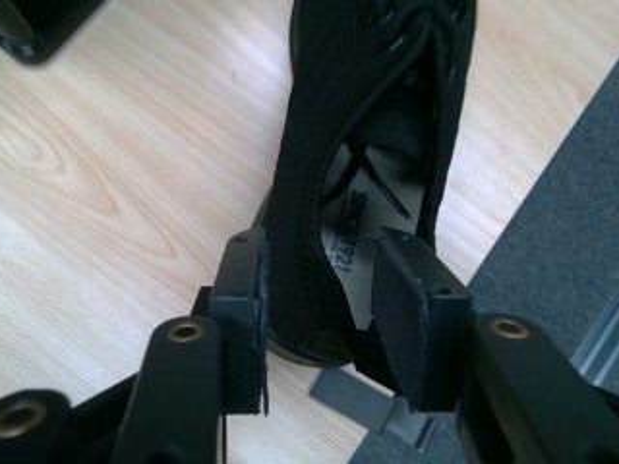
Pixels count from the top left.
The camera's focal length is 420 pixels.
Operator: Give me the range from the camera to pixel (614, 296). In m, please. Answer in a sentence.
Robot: In camera coordinates, pixel (614, 296) has a depth of 0.97 m.
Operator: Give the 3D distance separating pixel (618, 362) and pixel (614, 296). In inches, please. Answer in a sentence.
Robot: The actual distance between pixel (618, 362) and pixel (614, 296) is close to 6 in.
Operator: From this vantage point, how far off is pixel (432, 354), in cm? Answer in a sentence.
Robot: The distance from the camera to pixel (432, 354) is 7 cm.
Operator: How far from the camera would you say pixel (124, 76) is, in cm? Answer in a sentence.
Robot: From the lens, pixel (124, 76) is about 23 cm away.
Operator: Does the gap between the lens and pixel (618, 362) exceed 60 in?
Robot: No.
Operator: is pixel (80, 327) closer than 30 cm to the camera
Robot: Yes.
